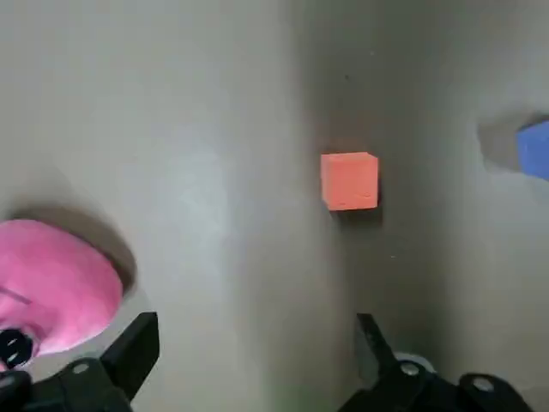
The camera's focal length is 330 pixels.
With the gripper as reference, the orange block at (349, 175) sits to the right.
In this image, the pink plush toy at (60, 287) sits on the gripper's left.
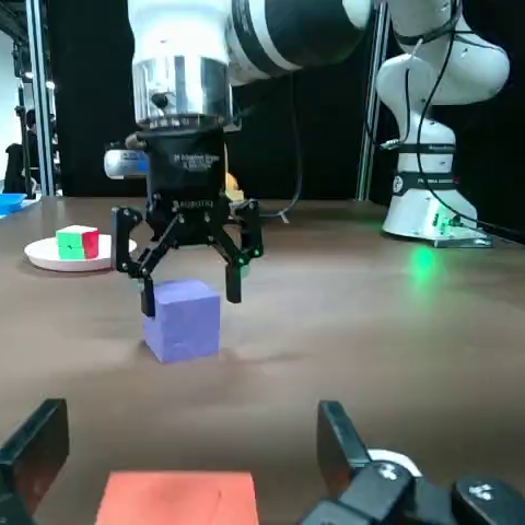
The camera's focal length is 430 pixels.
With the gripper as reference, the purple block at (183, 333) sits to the left.
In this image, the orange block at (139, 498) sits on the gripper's left.
